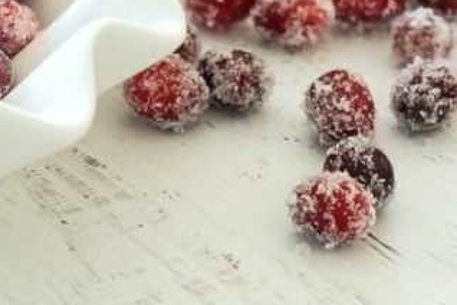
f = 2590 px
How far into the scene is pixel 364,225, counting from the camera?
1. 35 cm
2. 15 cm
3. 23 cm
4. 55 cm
4
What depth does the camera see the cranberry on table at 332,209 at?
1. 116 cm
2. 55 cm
2
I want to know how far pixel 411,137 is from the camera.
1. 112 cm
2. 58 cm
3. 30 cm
2
